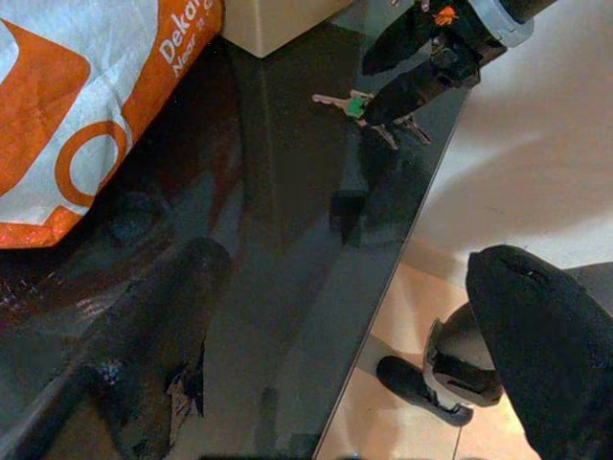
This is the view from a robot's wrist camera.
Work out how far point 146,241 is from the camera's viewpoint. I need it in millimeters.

About 266mm from the camera.

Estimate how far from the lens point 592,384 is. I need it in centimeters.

Point 592,384 sits about 6.2cm away.

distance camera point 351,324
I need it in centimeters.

24.3cm.

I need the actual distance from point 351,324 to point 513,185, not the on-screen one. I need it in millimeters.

~514mm

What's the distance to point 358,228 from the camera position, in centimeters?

The camera is 27.5cm from point 358,228.

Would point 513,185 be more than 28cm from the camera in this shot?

yes

